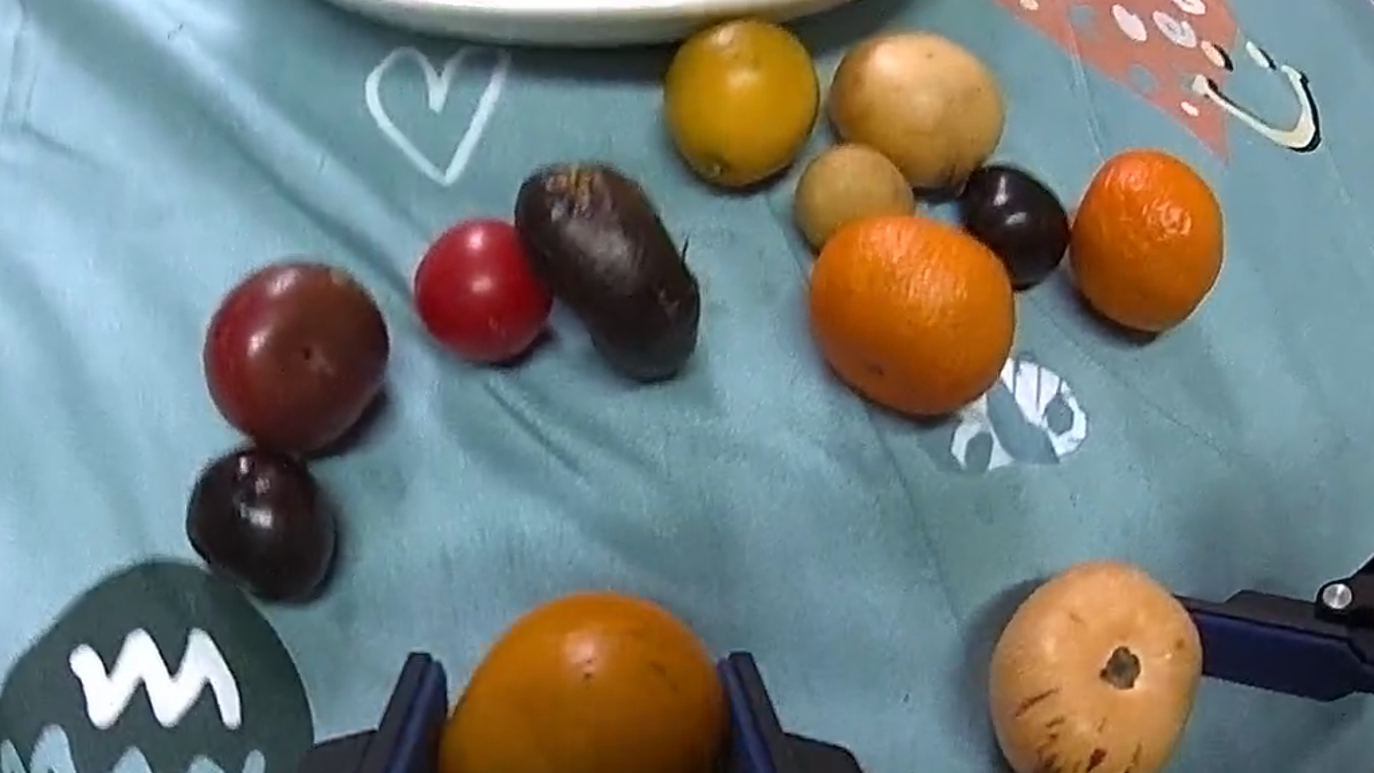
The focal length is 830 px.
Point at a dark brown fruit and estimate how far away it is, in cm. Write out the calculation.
Location: (608, 270)
Edges: (550, 165), (678, 373)
Apparent span = √((678 − 550)² + (373 − 165)²) = 244 px
True span ≈ 4.9 cm
Distance from the camera = focal length × true span ÷ apparent span = 830 × 4.9 ÷ 244 = 16.7 cm
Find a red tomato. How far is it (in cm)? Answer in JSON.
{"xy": [481, 289], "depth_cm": 16.4}
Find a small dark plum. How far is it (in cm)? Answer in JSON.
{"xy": [259, 525], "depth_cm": 14.9}
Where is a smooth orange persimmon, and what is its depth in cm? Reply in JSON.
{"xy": [583, 725], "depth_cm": 10.0}
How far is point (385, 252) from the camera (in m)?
0.19
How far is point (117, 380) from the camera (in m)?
0.18
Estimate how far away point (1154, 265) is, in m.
0.15
